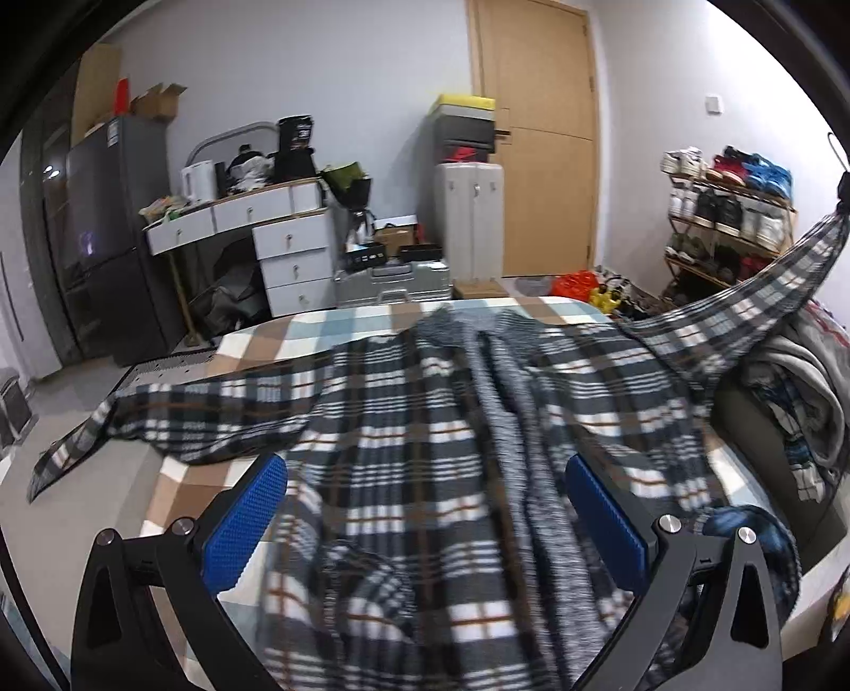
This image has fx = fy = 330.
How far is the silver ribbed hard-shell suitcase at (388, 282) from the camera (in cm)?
112.8
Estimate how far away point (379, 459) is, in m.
0.25
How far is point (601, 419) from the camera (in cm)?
27.6
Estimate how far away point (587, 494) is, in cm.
8.8
